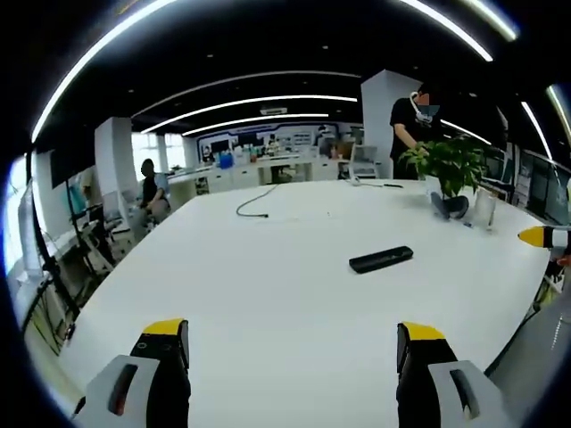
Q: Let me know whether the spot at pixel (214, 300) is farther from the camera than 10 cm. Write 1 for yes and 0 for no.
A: 1
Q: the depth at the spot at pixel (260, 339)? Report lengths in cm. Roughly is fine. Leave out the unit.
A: 22
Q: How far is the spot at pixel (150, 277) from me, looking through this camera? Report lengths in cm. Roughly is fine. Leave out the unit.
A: 34
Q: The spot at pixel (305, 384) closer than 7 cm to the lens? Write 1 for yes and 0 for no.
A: 0
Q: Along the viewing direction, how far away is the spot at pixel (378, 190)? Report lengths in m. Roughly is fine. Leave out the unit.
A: 0.90
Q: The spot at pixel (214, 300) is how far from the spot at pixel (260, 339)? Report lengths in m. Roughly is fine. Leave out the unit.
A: 0.12
